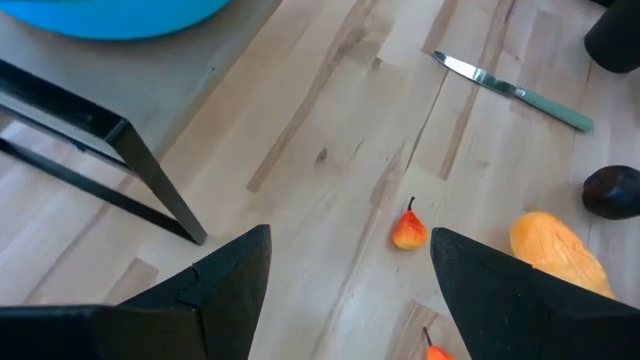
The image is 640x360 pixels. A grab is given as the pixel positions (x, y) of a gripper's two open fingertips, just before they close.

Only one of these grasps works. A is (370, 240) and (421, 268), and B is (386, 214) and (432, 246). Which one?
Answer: B

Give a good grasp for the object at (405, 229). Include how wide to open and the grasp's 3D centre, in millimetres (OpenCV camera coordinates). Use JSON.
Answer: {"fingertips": [[391, 208], [420, 259]], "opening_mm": 54, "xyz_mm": [78, 47, 304]}

